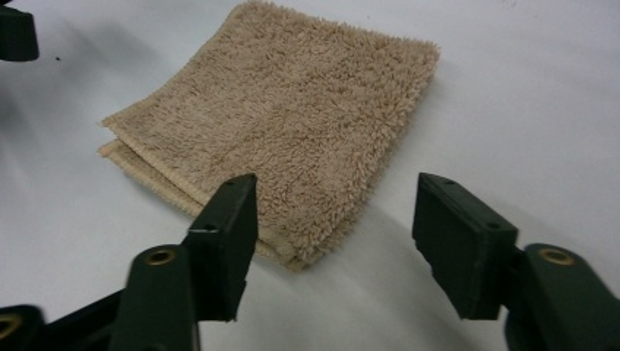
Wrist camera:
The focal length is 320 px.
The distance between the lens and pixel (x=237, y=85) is 167 millimetres.
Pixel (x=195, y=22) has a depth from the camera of 236 millimetres.
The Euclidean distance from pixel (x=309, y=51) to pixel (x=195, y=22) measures 119 millimetres.
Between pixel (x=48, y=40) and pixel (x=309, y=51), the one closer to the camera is pixel (x=309, y=51).
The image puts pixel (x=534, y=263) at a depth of 62 millimetres.
